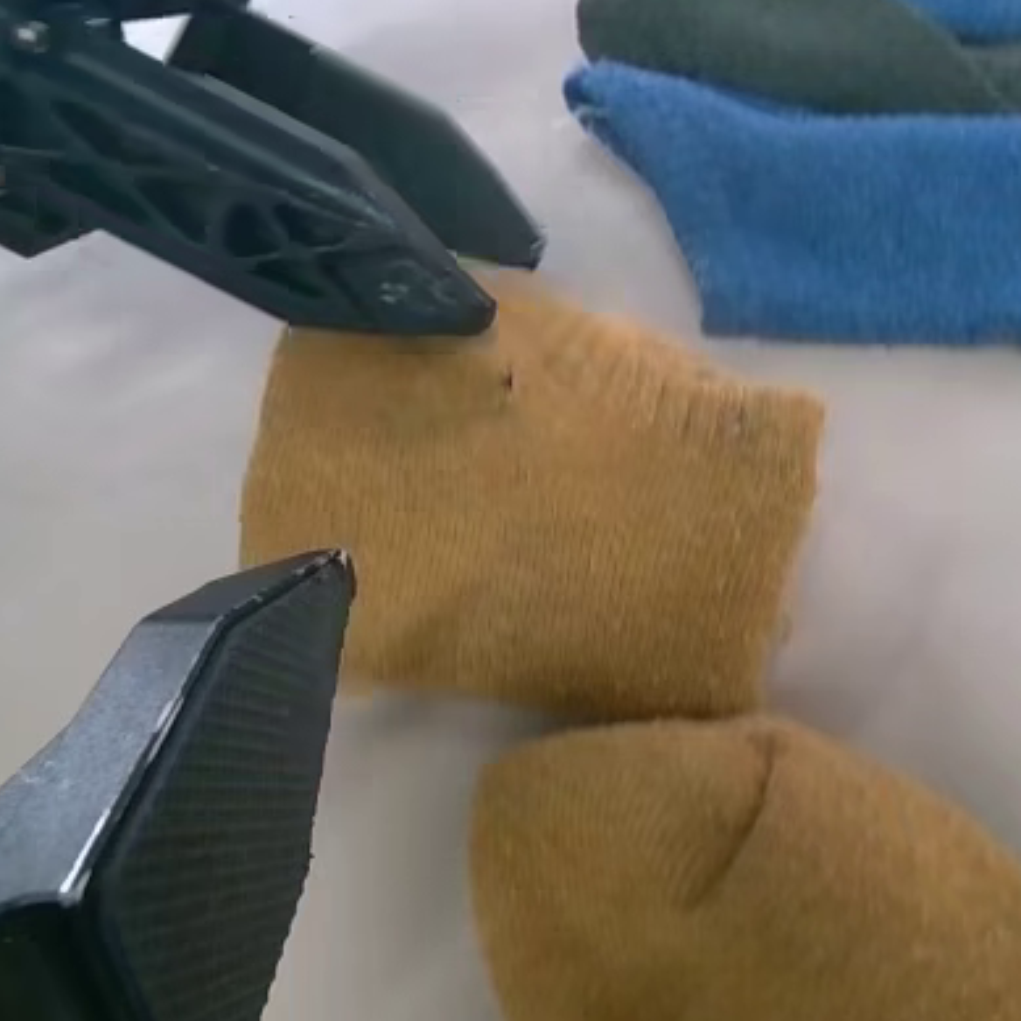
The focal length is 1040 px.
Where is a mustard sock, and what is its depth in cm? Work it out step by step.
Position in the image: (568, 507)
Edges: (259, 438), (794, 557)
Apparent size = √((794 - 259)² + (557 - 438)²) = 548 px
Actual size ≈ 8.2 cm
Distance = focal length × actual size / apparent size = 1040 × 8.2 / 548 = 15.6 cm
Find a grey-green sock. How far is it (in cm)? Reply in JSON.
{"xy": [749, 14], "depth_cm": 25.3}
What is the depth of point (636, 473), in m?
0.15
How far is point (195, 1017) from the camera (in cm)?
6.4
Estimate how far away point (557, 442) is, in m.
0.15
